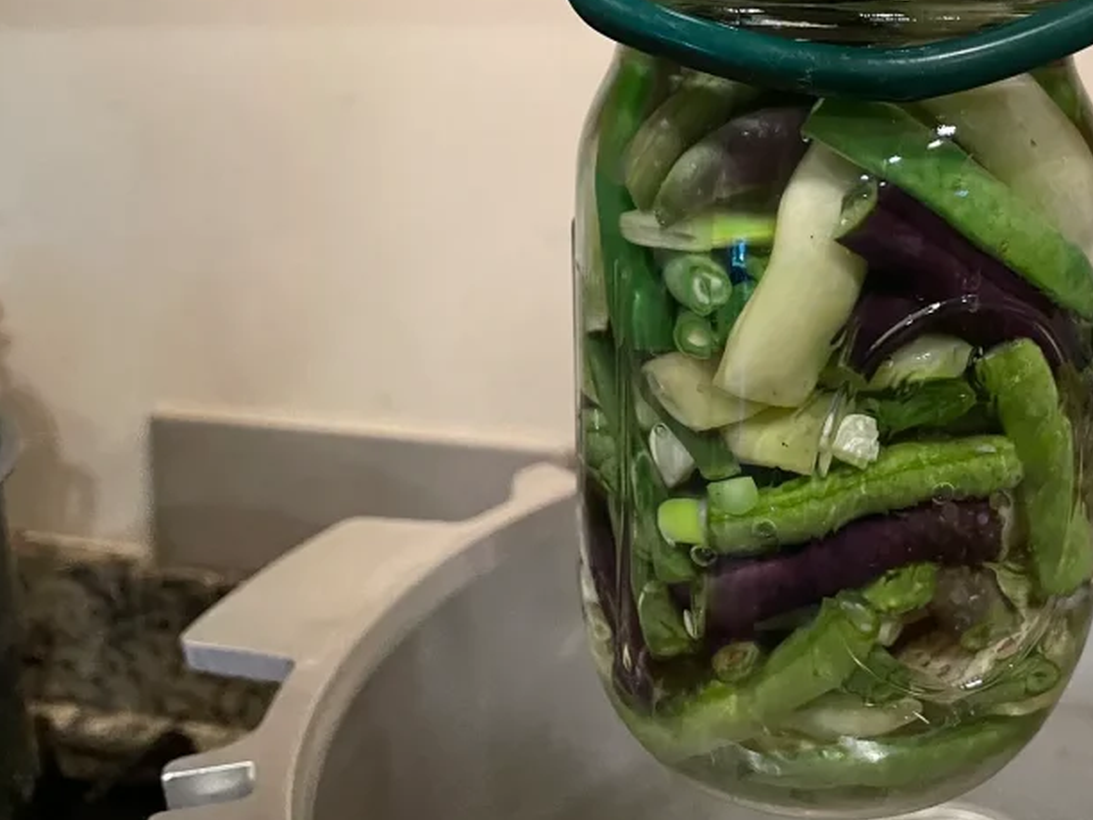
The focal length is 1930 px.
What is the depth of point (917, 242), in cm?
28.1
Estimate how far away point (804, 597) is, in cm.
28.6
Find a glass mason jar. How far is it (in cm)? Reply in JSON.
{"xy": [843, 336], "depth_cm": 28.1}
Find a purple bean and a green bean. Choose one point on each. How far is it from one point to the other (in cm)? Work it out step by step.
Purple bean: pixel (847, 561), depth ≈ 28.4 cm
Green bean: pixel (868, 490), depth ≈ 28.1 cm
Offset across the image ≈ 1.1 cm
Depth offset = 28.4 - 28.1 = 0.3 cm
Total distance = √(offset across the image² + depth offset²) = √(1.1² + 0.3²) = 1.1 cm
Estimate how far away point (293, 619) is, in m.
0.362
